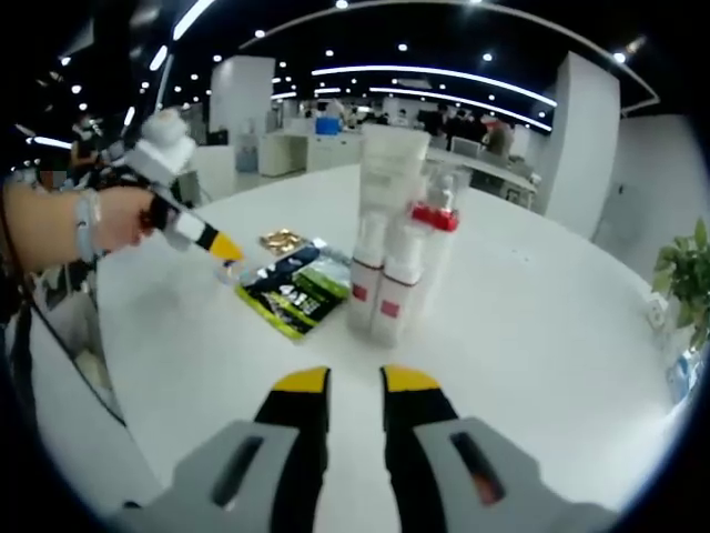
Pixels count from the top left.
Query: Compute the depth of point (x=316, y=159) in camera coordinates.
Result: I'd estimate 286.2cm.
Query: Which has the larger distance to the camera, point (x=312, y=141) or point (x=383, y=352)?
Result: Probably point (x=312, y=141).
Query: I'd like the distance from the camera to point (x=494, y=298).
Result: Roughly 28.8cm from the viewpoint.
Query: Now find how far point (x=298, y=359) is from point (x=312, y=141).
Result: That's roughly 313.9cm.
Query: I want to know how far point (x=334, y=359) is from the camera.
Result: Its depth is about 20.0cm.
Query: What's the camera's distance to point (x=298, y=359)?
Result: About 19.6cm from the camera.
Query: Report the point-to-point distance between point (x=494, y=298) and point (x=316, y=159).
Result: About 304.8cm apart.
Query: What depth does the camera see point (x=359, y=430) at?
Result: Somewhere near 14.5cm.
